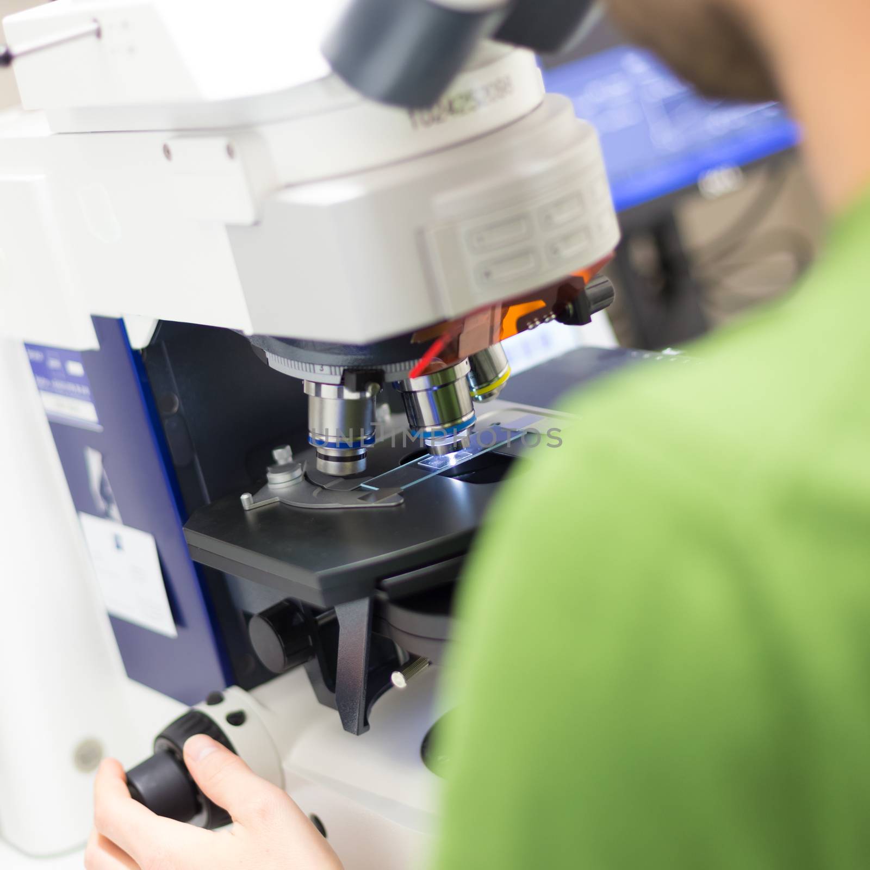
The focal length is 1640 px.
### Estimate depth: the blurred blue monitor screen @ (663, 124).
The camera is 1.603 m from the blurred blue monitor screen @ (663, 124).

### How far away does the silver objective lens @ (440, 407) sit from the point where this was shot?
The camera is 0.764 m from the silver objective lens @ (440, 407).

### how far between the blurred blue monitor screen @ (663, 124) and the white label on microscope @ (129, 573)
That's roughly 0.874 m.

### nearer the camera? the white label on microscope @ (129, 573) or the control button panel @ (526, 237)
I'd say the control button panel.

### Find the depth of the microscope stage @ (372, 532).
It's roughly 0.770 m from the lens.

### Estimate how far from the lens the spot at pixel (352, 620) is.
The spot at pixel (352, 620) sits about 0.768 m away.

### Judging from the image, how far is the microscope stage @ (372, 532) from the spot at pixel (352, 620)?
My estimate is 0.043 m.

